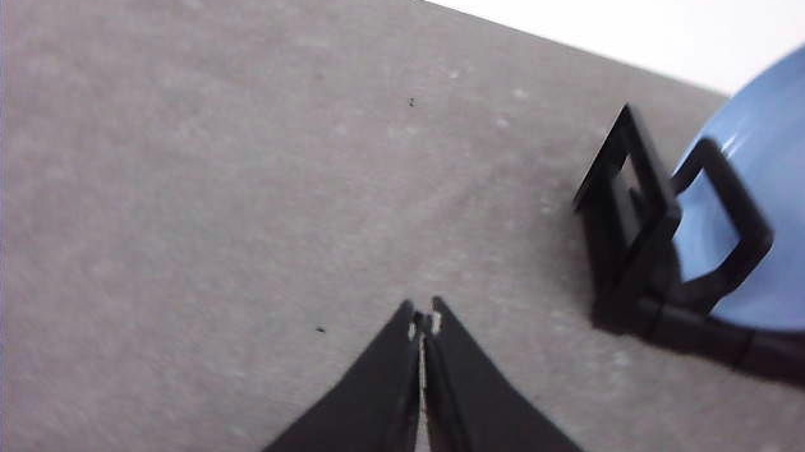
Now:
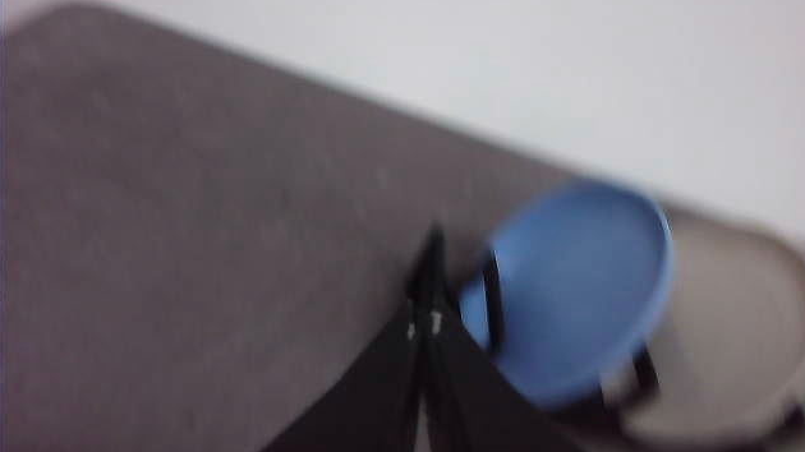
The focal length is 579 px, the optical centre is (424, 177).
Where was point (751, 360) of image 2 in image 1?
out of view
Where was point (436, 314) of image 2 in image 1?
on the gripper
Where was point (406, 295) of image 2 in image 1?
[578, 208]
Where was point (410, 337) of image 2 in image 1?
on the gripper
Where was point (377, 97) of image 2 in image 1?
[497, 23]
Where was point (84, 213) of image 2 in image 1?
[178, 98]
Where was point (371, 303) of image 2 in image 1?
[534, 213]
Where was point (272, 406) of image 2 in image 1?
hidden
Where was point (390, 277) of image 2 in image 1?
[552, 189]
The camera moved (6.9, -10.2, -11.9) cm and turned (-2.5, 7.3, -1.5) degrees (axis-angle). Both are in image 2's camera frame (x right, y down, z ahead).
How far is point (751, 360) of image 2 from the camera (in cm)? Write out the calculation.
Match in image 1: out of view, so can't triangulate
Depth ≈ 43.1 cm
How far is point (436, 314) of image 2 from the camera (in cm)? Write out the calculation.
Match in image 1: it moves with the camera, so can't triangulate
Depth ≈ 11.8 cm
